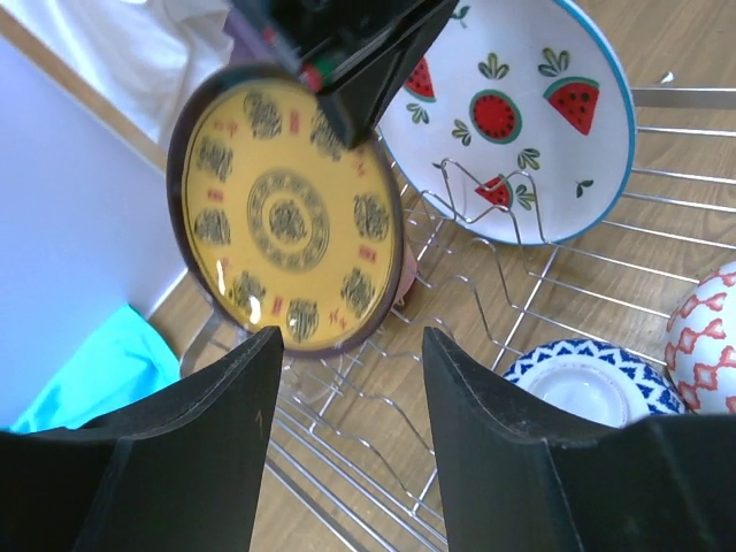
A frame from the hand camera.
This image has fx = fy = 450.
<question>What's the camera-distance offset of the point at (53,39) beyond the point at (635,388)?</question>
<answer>0.168 m.</answer>
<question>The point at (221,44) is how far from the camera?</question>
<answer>0.363 m.</answer>
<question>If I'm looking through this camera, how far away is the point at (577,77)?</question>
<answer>0.258 m.</answer>
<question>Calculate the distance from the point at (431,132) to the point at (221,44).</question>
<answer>0.186 m.</answer>
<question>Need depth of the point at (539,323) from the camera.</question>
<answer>0.346 m.</answer>
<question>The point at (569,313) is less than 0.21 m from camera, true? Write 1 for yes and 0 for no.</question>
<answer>0</answer>
